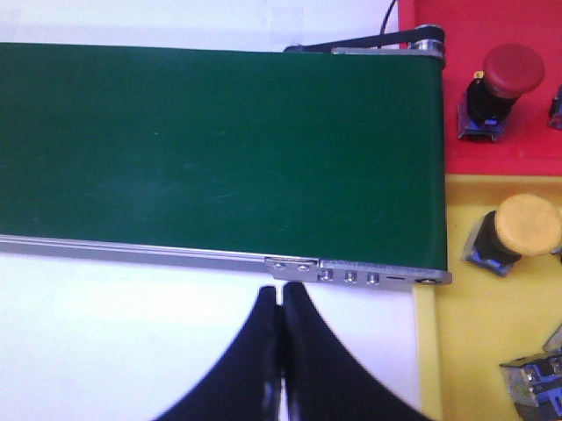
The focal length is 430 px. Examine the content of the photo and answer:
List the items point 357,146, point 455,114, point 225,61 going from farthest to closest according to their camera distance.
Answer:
point 455,114 > point 225,61 > point 357,146

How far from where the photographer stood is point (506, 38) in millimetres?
383

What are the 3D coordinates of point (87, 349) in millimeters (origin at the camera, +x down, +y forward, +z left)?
(111, 325, 142)

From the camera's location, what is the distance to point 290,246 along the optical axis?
0.269 m

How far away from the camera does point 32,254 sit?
351 millimetres

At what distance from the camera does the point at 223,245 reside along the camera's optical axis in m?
0.272

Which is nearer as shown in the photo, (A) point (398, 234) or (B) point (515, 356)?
(A) point (398, 234)

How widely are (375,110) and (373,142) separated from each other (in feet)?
0.078

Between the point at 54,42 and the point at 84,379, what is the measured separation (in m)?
0.310

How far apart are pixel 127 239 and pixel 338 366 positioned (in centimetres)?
22.8

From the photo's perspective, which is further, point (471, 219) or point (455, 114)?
point (455, 114)

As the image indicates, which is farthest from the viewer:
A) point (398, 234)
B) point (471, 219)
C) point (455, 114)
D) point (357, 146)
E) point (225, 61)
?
point (455, 114)

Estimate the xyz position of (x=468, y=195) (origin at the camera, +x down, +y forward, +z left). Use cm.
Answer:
(-0.4, 32.8, -14.4)

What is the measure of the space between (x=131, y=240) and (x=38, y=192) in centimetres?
7.5

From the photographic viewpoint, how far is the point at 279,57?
0.311 m

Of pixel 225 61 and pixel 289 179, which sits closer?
pixel 289 179

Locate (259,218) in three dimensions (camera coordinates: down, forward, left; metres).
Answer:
(0.012, 0.276, 0.012)

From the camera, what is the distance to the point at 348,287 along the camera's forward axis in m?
0.328

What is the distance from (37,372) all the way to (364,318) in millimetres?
245

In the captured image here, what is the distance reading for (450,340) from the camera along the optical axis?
30.9 centimetres

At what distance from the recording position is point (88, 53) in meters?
0.323

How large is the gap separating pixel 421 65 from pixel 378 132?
6.0 centimetres

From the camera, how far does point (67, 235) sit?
0.919ft
